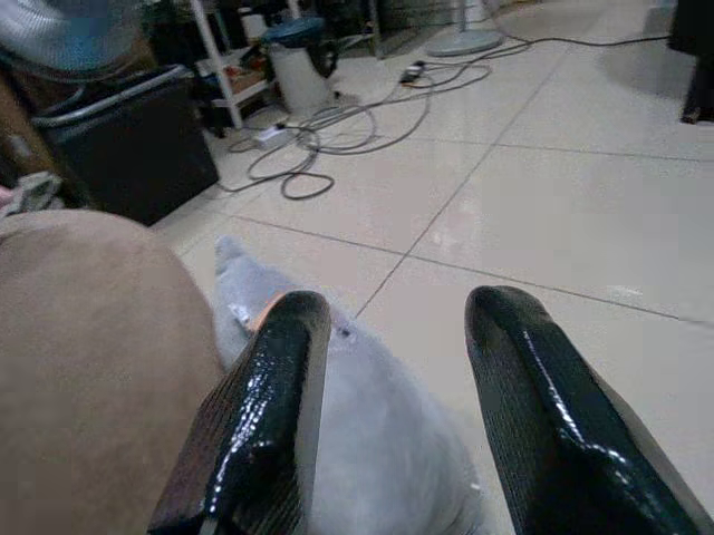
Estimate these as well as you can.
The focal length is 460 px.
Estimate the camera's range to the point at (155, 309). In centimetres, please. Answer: roughly 37.1 centimetres
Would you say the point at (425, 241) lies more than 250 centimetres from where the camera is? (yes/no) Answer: no
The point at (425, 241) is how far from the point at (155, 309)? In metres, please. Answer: roughly 0.715 metres
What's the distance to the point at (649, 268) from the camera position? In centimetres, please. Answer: roughly 84.4 centimetres
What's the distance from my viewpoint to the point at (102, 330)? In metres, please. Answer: roughly 0.340 metres
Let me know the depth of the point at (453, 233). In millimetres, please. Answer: roughly 1012 millimetres
